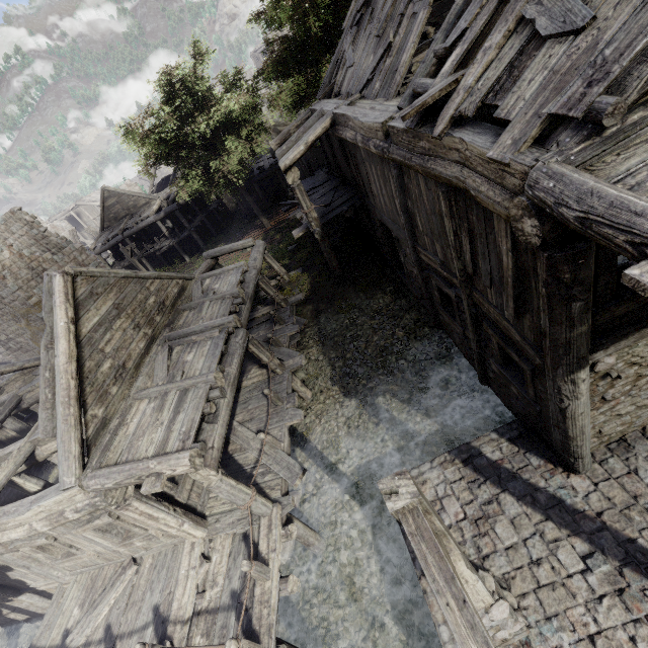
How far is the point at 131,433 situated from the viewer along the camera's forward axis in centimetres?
750

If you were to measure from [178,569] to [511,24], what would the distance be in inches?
471

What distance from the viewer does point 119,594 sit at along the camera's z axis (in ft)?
26.4

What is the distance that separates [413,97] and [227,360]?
7669mm

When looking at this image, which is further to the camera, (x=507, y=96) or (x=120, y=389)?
(x=120, y=389)

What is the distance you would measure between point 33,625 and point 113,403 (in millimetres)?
11267

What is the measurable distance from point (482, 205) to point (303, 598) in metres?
9.74

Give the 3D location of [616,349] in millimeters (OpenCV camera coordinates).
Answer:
(4413, 390, 4895)

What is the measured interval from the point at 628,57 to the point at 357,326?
34.6ft

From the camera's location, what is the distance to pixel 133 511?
23.0 feet

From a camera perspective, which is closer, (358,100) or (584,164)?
(584,164)

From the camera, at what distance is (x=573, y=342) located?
14.1 feet

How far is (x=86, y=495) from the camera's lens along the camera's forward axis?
675cm

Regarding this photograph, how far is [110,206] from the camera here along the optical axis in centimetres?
3166

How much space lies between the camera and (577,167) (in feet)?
10.6

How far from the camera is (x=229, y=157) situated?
19.3 metres

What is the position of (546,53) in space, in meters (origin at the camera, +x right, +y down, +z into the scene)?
(2.51, -3.06, 3.66)

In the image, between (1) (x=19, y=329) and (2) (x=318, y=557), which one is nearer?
(2) (x=318, y=557)

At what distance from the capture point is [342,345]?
42.1ft

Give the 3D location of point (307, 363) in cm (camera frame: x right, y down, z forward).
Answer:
(-67, 161, 1305)

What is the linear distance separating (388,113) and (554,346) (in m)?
6.05

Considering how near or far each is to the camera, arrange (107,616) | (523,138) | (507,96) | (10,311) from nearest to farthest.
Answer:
(523,138), (507,96), (107,616), (10,311)

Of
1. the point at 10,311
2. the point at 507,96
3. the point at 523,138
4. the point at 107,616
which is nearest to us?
the point at 523,138
